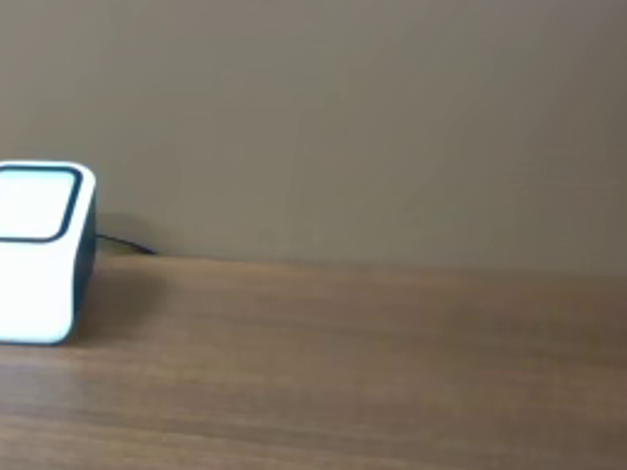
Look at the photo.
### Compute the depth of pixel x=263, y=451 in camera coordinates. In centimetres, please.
41.6 cm

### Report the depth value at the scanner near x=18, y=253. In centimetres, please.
48.5 cm

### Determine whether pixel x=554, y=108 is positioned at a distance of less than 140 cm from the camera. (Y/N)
Y

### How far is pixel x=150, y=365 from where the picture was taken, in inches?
19.1 in

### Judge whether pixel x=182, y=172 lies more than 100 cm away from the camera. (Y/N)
N

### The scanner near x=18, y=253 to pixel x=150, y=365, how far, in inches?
4.4 in

